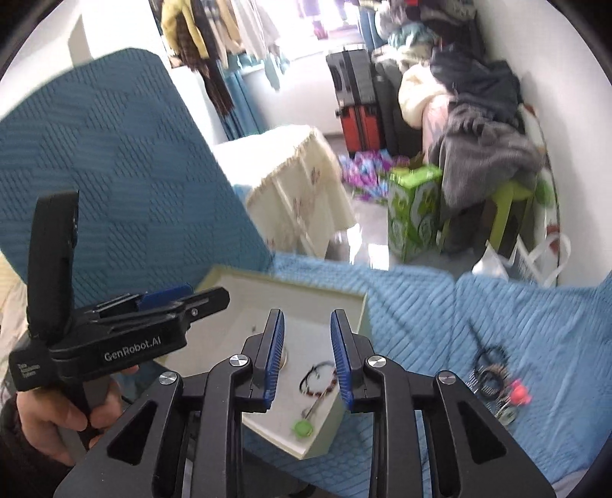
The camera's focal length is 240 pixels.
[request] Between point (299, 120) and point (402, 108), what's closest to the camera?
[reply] point (402, 108)
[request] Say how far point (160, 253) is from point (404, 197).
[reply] 68.9 centimetres
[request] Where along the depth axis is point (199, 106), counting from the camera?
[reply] 184.0 centimetres
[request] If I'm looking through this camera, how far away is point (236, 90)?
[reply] 183.0 centimetres
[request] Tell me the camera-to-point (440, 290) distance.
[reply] 32.3 centimetres
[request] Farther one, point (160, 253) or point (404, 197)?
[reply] point (404, 197)
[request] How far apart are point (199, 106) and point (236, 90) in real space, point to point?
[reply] 41.1 centimetres
